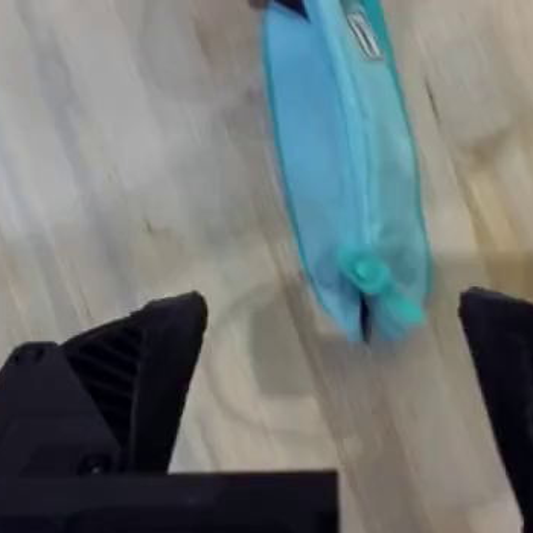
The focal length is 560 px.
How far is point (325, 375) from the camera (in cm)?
39.0
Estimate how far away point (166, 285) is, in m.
0.391
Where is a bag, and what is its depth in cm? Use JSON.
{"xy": [344, 143], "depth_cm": 28.3}
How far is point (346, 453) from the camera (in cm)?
39.5
